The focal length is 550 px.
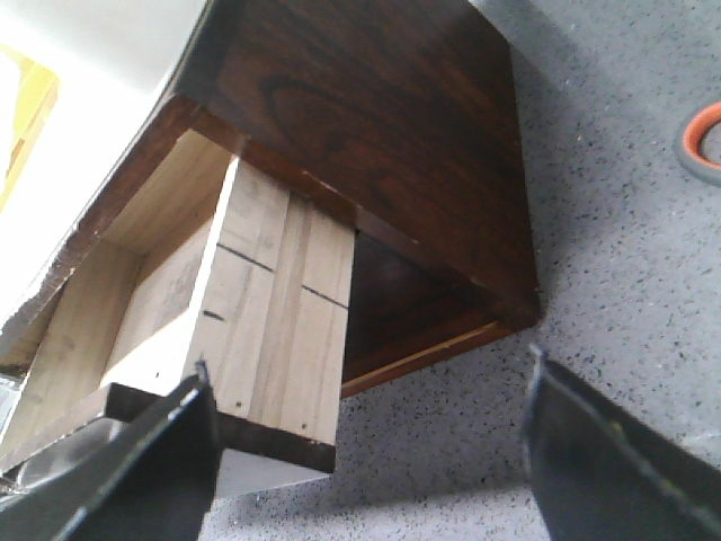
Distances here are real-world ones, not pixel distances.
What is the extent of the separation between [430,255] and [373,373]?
0.136 metres

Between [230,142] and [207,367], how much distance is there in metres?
0.078

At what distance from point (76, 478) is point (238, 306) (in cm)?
9.7

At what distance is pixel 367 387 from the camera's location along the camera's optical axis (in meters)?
0.364

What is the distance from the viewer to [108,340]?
0.428 meters

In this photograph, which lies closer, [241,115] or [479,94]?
[241,115]

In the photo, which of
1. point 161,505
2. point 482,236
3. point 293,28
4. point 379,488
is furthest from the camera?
point 379,488

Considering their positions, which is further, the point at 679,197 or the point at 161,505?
the point at 679,197

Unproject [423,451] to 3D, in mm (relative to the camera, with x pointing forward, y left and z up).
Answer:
(307, -32, -107)

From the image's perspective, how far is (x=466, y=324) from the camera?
28.1cm

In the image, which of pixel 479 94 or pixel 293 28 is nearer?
pixel 293 28

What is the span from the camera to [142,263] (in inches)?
18.46

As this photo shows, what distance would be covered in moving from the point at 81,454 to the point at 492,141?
252 millimetres

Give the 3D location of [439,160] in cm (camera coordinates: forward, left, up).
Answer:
(26.5, -3.6, 4.7)

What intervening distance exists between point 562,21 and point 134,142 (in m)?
0.290

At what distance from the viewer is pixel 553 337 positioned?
0.269 meters

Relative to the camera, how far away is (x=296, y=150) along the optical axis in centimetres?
19.8

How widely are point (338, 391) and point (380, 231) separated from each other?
0.068 m

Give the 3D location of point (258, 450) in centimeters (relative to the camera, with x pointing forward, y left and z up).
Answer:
(15.8, 3.0, -5.5)

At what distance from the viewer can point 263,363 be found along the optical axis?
0.169 meters

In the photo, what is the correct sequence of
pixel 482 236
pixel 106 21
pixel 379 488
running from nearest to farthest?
pixel 106 21 → pixel 482 236 → pixel 379 488

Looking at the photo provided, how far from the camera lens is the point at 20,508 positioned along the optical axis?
0.218ft

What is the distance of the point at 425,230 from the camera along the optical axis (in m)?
0.234
